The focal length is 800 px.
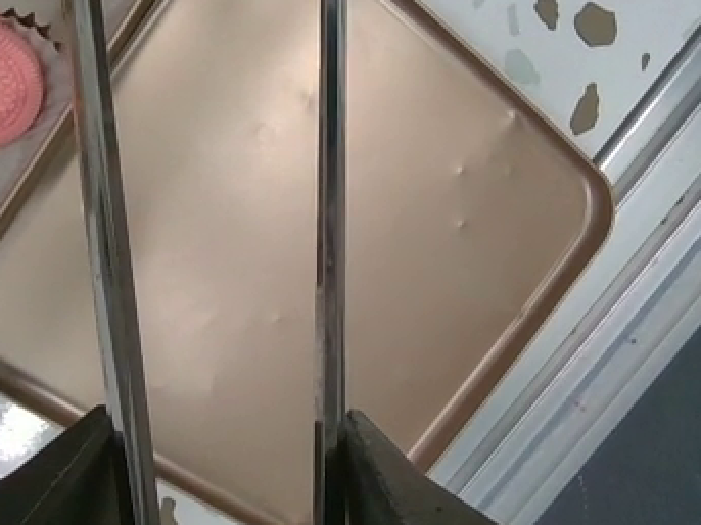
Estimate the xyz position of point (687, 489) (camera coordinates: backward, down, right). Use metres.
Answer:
(-0.377, 0.104, 0.154)

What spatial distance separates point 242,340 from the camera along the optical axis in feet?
0.953

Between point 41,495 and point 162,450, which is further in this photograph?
point 162,450

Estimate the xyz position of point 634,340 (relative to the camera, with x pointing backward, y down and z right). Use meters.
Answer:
(-0.344, 0.033, 0.118)

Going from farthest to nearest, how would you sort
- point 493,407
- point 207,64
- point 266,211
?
point 493,407
point 266,211
point 207,64

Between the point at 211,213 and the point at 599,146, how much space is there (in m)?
0.153

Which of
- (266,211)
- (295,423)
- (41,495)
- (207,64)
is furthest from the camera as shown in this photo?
(295,423)

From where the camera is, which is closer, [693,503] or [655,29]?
[655,29]

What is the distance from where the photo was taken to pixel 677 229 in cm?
33.7

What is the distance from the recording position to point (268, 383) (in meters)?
0.298

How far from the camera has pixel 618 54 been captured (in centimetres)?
31.0

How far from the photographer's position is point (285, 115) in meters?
0.273

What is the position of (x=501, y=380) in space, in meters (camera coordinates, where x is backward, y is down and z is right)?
(-0.325, 0.048, 0.060)

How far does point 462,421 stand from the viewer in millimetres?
323

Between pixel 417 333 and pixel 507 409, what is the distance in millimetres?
55

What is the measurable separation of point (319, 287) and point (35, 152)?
0.109m

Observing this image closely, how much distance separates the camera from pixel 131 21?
0.785 feet

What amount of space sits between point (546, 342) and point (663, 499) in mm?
108

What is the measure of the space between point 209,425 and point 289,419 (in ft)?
0.101

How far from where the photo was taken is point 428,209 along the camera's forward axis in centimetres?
29.9

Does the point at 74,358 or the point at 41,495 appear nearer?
the point at 41,495

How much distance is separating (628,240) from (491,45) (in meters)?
0.099

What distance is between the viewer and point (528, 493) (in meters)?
0.348
